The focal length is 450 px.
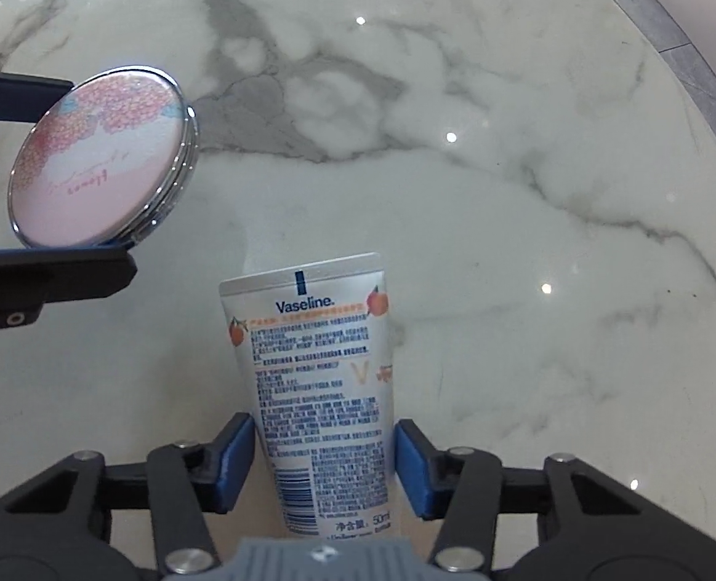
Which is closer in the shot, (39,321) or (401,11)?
(39,321)

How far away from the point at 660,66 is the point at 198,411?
0.35 meters

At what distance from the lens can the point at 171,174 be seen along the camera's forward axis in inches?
4.73

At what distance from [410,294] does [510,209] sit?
65 mm

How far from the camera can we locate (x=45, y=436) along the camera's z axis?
0.543ft

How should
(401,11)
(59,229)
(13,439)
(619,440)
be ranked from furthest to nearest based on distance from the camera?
(401,11) > (619,440) > (13,439) > (59,229)

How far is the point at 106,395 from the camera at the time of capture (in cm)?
17.3

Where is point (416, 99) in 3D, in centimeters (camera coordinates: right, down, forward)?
(3.0, -9.4, 21.2)

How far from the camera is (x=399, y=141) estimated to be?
207 millimetres

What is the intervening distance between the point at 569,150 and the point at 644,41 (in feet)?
0.48

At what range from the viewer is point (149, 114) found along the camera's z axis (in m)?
0.12

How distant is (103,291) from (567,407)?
19.4 centimetres

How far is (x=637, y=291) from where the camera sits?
20.9 cm

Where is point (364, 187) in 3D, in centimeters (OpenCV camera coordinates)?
(0.3, -4.5, 20.1)

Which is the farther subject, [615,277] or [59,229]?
[615,277]

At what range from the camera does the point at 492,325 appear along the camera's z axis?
197mm

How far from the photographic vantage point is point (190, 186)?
7.58 inches

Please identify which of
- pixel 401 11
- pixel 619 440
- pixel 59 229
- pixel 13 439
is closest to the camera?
pixel 59 229

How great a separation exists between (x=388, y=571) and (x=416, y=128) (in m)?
0.20

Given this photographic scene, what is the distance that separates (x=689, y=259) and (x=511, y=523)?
179 mm

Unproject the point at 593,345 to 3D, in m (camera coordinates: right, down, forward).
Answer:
(0.114, 0.025, 0.201)

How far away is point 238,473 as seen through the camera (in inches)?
4.21

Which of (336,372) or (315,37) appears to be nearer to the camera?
(336,372)
